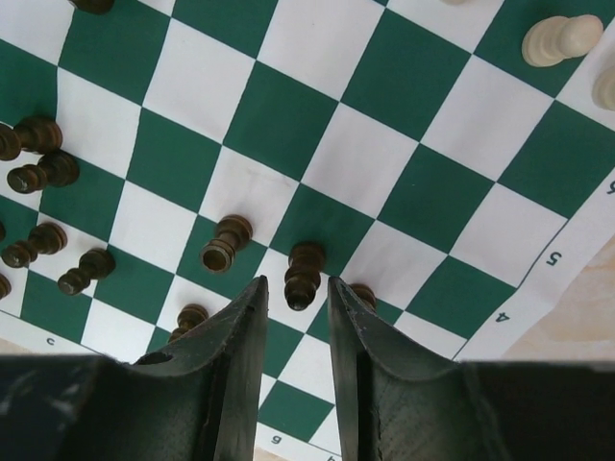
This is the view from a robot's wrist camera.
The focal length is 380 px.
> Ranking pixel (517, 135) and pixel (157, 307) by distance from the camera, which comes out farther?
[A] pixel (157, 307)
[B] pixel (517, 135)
A
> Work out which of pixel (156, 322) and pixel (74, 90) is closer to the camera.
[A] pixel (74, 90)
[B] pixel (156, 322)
A
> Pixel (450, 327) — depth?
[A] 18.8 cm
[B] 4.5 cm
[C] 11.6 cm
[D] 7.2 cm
A
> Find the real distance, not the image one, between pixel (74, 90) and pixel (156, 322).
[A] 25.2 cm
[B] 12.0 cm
B
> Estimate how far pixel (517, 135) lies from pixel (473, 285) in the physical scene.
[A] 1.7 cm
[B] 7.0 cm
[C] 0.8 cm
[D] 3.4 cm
B
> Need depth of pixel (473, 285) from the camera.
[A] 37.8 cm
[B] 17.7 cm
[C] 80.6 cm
B
